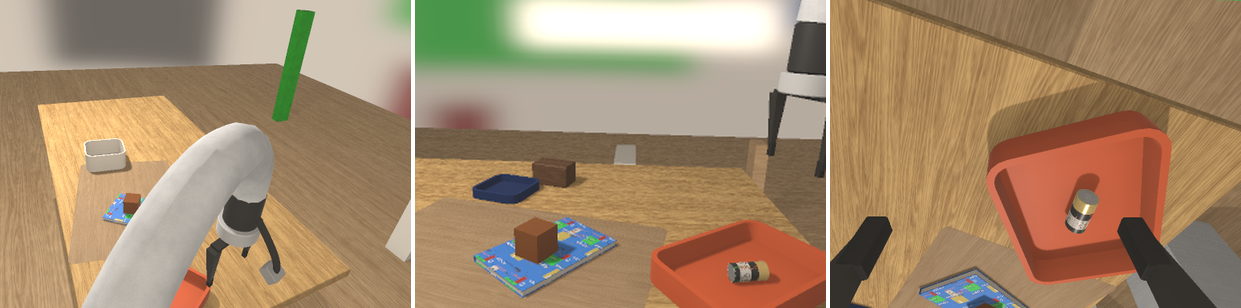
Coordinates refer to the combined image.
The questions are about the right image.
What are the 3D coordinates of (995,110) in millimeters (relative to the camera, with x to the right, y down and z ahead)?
(-39, -42, 218)

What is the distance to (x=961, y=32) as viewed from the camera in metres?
0.18

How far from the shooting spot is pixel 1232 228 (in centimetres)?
180.0

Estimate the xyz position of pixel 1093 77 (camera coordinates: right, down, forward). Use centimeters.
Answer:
(5.0, -6.8, 21.3)

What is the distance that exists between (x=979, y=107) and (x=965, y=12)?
2.787 feet

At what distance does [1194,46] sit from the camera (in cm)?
104.3

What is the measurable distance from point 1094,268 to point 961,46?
1.074 feet

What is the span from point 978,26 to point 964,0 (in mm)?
98

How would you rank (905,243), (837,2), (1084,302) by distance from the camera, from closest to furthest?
(837,2) < (905,243) < (1084,302)

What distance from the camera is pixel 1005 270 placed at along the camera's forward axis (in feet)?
1.24

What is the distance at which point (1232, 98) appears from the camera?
120.4 centimetres

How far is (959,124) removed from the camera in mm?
222

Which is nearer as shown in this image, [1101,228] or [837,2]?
[837,2]

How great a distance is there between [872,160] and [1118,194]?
0.28 m

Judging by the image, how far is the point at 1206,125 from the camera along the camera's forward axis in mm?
252

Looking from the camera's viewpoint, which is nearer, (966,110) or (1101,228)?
(966,110)

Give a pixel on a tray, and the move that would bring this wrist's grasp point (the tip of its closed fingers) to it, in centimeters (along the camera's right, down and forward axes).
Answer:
(1056,184), offset (3.7, 0.3, 17.0)

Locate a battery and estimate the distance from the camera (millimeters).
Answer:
[1082, 211], 268 millimeters

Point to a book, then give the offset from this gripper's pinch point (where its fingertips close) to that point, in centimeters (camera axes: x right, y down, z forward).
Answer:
(969, 292), offset (-10.2, 20.7, 28.5)

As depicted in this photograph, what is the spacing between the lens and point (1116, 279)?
1.365 feet
